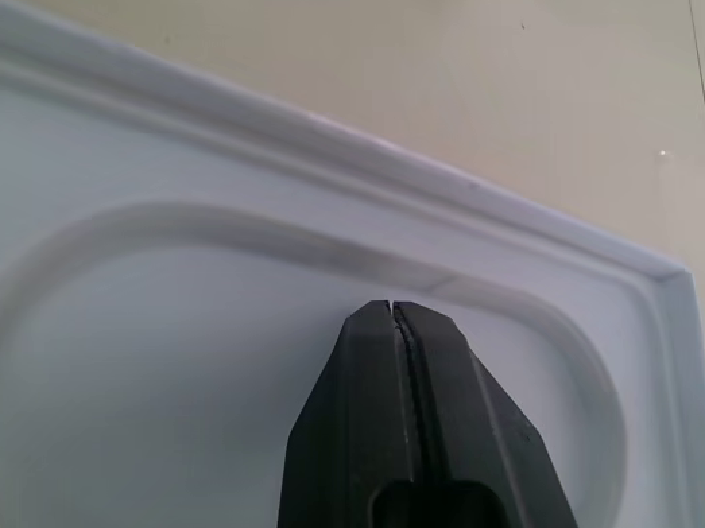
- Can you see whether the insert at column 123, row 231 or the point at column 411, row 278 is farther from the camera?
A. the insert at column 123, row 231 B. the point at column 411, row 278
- B
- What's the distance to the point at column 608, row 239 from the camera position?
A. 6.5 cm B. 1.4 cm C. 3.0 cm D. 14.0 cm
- D
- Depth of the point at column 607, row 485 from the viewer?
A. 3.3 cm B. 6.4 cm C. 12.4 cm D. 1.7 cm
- C
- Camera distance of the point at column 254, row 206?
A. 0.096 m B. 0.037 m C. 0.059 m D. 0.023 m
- A
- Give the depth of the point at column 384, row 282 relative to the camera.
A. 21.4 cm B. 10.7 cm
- B
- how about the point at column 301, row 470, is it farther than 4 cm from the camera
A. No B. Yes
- B
